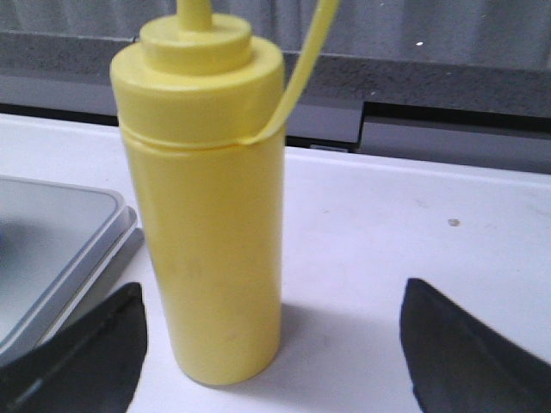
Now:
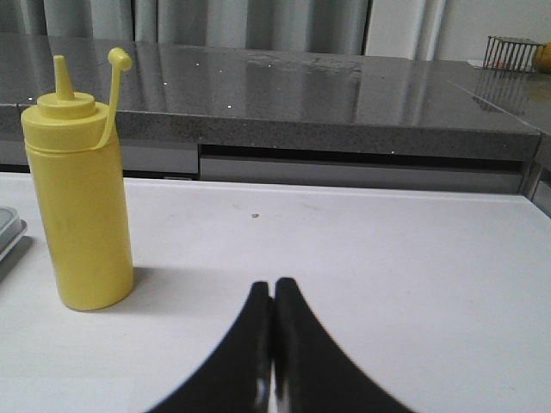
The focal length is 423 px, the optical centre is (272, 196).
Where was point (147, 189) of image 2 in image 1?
[289, 162]
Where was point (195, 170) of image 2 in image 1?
[354, 139]
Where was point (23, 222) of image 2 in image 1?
[132, 212]
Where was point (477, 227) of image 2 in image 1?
out of view
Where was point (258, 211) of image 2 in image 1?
[458, 214]
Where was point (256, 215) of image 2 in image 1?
[456, 222]
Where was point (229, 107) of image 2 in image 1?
[420, 44]
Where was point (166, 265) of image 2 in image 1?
[326, 304]
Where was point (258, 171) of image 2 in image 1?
[450, 146]
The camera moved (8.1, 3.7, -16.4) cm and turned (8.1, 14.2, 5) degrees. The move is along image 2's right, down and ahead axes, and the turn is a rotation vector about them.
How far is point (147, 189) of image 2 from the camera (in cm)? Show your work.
In image 1: (289, 162)
Lens distortion: small
Without the rotation = (289, 162) rotated by (-8.1, -14.2, -5) degrees = (182, 225)
Parallax in y = 225 - 189 = 36 px
Pixels from centre = 225 - 196 = 29 px
Depth = (focal length × move down - pixels from centre × move ahead) / parallax = (423 × 3.7 - 29 × (-16.4)) / 36 = (1565.1 - (-475.6)) / 36 = 2040.7 / 36 = 56.7 cm
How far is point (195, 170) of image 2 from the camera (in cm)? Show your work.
In image 1: (354, 139)
Lens distortion: small
Without the rotation = (354, 139) rotated by (-8.1, -14.2, -5) degrees = (245, 198)
Parallax in x = 245 - 195 = 50 px
Pixels from centre = 245 - 272 = -27 px
Depth = (focal length × move right - pixels from centre × move ahead) / parallax = (423 × 8.1 - (-27) × (-16.4)) / 50 = (3426.3 - 442.8) / 50 = 2983.5 / 50 = 59.7 cm
